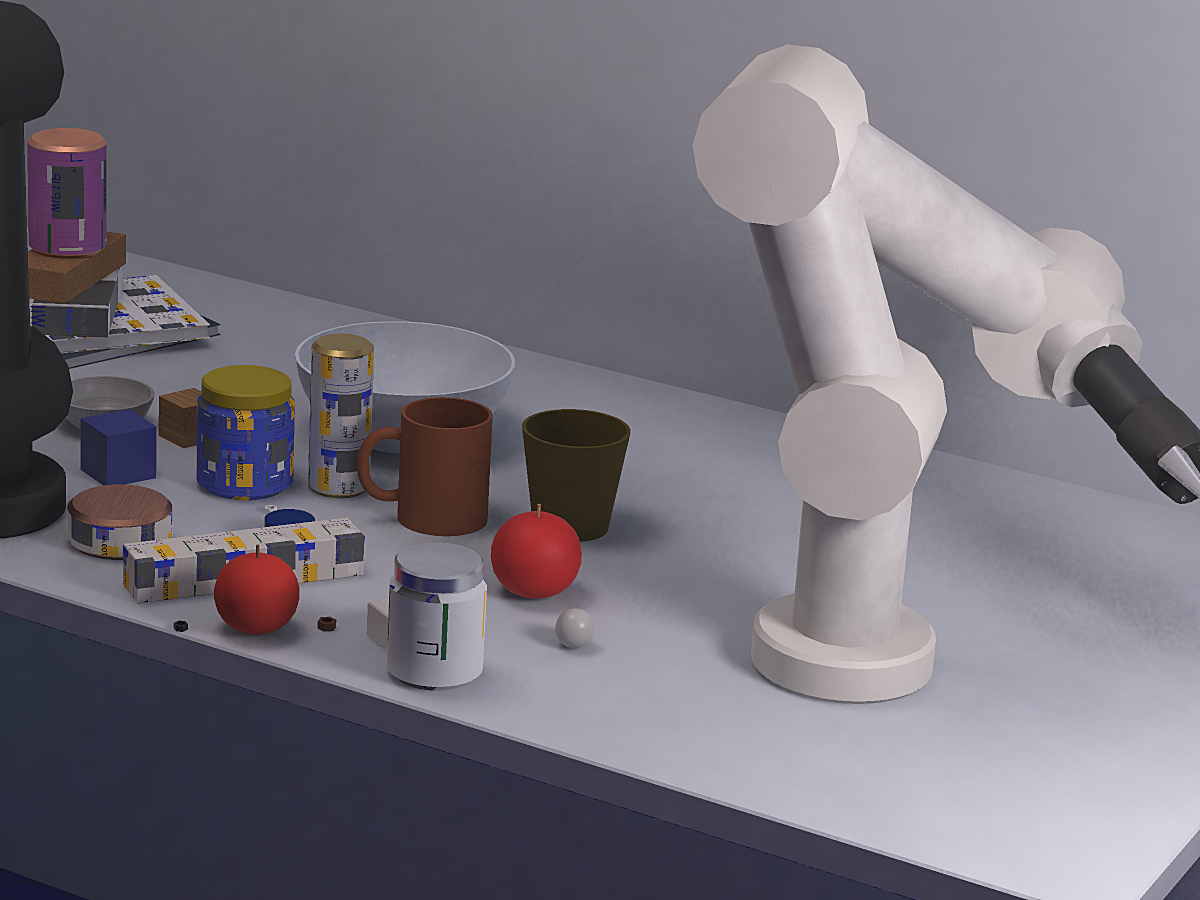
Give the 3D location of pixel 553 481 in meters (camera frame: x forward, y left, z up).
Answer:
(2.591, 0.039, -0.026)

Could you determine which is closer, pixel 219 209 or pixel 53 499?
pixel 53 499

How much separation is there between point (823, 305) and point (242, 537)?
0.528 meters

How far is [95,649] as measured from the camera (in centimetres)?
346.4

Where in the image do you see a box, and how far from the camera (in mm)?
(213, 551), 2463 mm

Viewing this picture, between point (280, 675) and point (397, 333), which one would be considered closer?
point (280, 675)

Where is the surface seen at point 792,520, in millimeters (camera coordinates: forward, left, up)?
(2688, -166, -61)

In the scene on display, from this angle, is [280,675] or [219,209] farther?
[219,209]

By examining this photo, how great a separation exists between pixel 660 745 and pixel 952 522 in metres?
0.530

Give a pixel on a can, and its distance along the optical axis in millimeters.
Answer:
(117, 519), 2514 millimeters

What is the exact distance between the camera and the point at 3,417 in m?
2.511

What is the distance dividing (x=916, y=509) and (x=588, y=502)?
315 millimetres

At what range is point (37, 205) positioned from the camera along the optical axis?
9.684ft

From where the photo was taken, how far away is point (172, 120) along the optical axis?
3195 millimetres

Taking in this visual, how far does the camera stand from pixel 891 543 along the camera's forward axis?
2.345m

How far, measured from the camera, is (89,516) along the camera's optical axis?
8.258 ft

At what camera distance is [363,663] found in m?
2.370

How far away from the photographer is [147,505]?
100.19 inches

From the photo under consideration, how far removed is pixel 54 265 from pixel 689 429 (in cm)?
62.1
